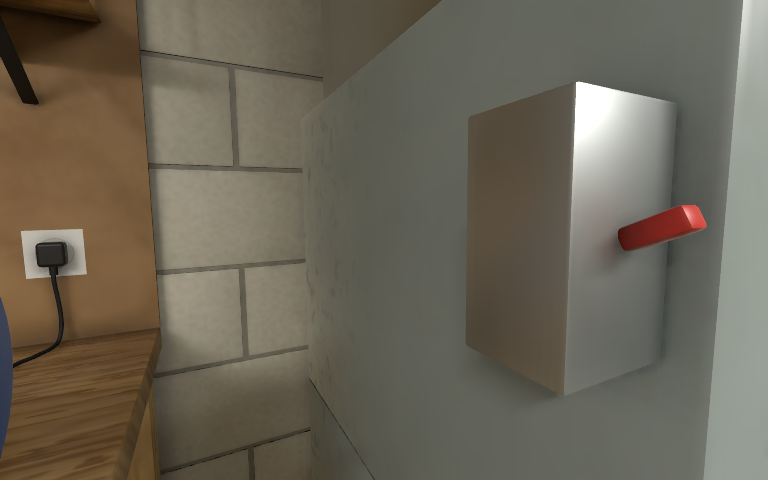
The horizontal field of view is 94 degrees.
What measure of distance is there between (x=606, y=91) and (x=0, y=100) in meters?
0.81

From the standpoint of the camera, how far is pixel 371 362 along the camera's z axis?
480 millimetres

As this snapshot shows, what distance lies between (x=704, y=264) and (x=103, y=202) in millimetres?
784

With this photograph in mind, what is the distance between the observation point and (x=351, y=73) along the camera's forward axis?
562 mm

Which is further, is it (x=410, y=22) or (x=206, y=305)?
(x=206, y=305)

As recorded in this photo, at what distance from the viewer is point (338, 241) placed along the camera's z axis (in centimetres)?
56.9

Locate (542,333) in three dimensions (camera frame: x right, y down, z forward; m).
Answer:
(0.065, 0.038, 0.148)

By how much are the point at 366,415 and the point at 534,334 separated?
0.42m

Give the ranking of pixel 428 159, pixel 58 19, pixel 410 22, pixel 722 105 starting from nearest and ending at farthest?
pixel 722 105, pixel 428 159, pixel 410 22, pixel 58 19

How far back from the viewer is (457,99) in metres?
0.29

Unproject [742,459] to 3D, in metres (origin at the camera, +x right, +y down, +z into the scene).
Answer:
(0.174, 0.107, 0.176)

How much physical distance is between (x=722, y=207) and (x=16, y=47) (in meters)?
0.87

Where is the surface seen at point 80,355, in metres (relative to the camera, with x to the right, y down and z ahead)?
(-0.465, 0.177, 0.555)

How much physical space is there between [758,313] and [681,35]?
13.3 centimetres

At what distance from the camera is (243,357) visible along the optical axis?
0.77 metres

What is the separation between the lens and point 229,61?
0.71 meters

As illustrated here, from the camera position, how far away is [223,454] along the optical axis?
0.77 metres

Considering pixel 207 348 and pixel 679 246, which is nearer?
pixel 679 246

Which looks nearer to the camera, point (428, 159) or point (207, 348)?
point (428, 159)

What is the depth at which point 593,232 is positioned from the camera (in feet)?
0.46

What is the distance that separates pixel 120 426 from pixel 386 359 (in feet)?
0.94

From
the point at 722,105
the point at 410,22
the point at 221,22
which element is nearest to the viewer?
the point at 722,105

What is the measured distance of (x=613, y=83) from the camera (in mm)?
185
